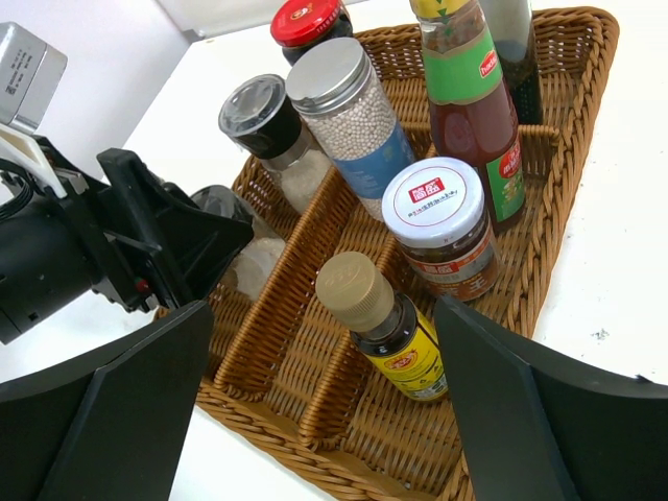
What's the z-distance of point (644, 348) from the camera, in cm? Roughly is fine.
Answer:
25 centimetres
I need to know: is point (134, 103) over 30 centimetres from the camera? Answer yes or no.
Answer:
yes
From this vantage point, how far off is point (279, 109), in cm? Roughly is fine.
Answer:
31 centimetres
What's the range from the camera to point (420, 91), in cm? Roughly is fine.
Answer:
43 centimetres
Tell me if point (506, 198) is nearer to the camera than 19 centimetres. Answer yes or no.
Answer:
no
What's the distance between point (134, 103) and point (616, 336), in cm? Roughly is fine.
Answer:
84 centimetres
